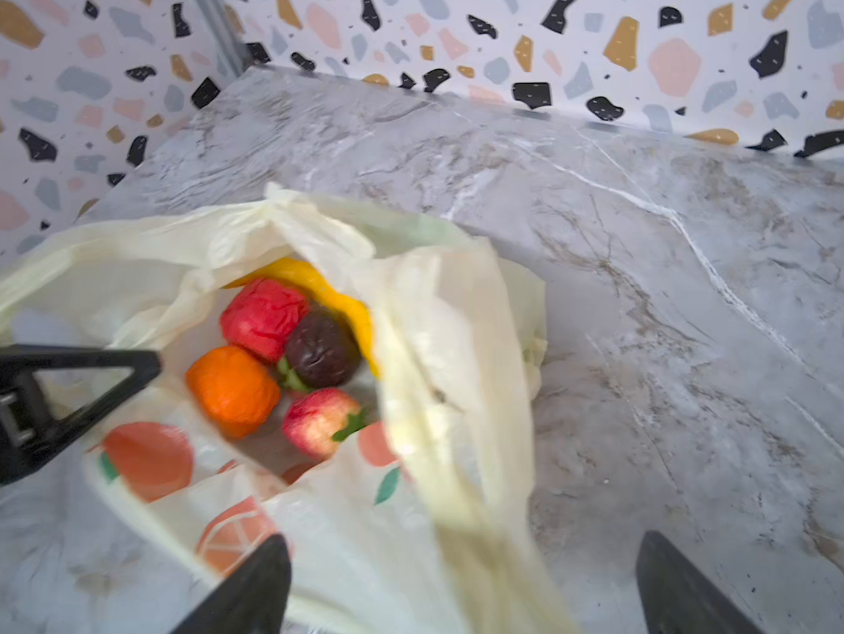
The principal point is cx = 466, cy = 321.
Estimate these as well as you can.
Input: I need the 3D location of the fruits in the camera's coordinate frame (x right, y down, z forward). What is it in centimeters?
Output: [-16.6, -0.2, 34.1]
